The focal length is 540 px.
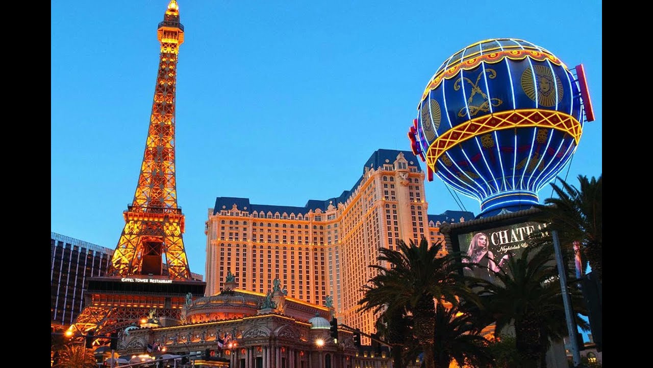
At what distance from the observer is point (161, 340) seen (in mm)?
69562

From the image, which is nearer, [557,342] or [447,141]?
[557,342]

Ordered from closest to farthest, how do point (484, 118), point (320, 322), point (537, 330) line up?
point (537, 330)
point (484, 118)
point (320, 322)

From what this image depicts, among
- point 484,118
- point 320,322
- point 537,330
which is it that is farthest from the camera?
point 320,322

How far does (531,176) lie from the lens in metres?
59.9

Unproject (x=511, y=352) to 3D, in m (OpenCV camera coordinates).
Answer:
(14.29, 12.99, 41.97)

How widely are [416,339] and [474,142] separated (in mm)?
29518

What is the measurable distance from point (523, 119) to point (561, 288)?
39.4 metres

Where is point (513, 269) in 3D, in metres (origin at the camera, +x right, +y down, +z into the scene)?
(11.85, 5.40, 34.44)

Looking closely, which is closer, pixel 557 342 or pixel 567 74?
pixel 557 342

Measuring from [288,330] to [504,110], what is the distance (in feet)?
113

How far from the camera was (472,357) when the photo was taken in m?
38.2

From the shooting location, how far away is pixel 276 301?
7512 cm

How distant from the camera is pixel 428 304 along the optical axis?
34.2m

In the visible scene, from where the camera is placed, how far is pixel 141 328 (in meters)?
71.8

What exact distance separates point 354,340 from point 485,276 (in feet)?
109

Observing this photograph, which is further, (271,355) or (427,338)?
(271,355)

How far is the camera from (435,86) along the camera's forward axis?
62.6m

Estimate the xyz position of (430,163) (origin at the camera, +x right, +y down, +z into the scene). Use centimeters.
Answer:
(1253, -248, 6544)

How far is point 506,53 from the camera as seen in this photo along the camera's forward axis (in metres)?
58.9

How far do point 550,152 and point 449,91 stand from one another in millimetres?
12642

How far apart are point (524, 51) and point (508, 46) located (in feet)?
6.22

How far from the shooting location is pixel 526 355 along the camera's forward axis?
32469 millimetres
